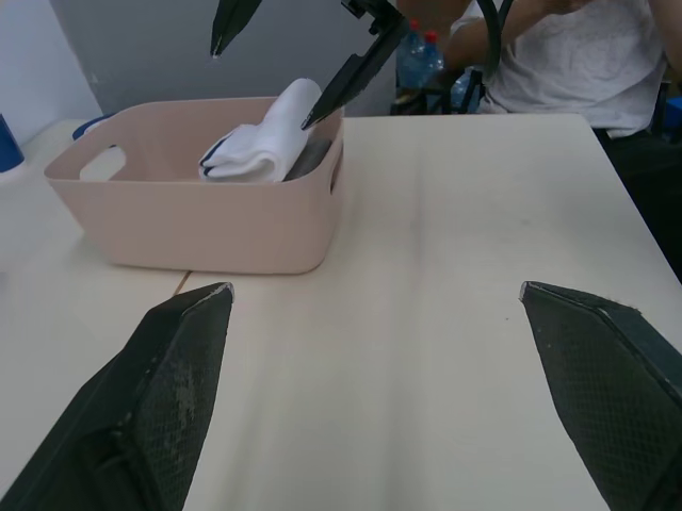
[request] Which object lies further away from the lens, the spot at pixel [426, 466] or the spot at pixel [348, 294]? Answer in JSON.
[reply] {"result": "spot at pixel [348, 294]"}
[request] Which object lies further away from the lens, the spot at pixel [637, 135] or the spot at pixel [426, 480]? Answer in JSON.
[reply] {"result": "spot at pixel [637, 135]"}
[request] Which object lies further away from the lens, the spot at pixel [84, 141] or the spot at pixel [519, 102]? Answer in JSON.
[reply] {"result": "spot at pixel [519, 102]"}
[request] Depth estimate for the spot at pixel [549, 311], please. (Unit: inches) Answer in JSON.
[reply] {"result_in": 3.4}
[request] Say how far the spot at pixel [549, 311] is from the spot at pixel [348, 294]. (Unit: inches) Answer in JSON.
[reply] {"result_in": 9.8}
